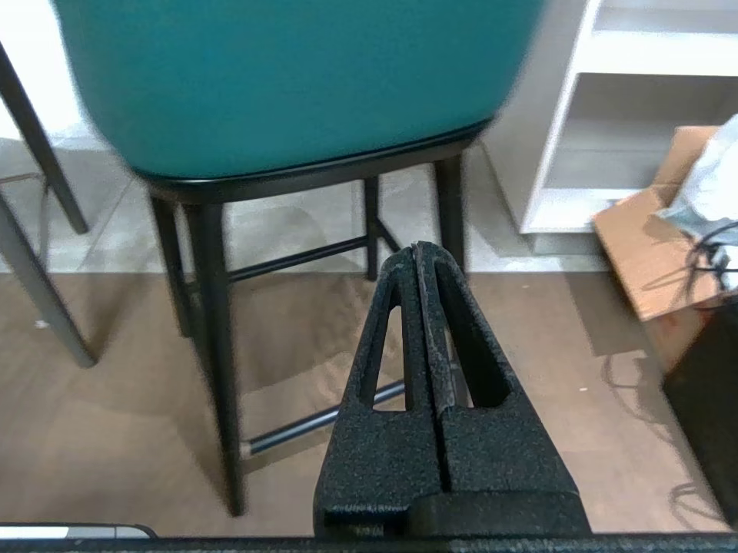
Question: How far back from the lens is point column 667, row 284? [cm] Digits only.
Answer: 86.0

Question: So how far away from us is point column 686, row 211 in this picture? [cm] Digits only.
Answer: 89.2

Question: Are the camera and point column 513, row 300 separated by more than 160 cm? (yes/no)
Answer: No

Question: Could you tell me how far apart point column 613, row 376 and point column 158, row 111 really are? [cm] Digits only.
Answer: 90.8

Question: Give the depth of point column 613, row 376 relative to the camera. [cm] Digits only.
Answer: 93.3

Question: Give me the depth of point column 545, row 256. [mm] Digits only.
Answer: 1170

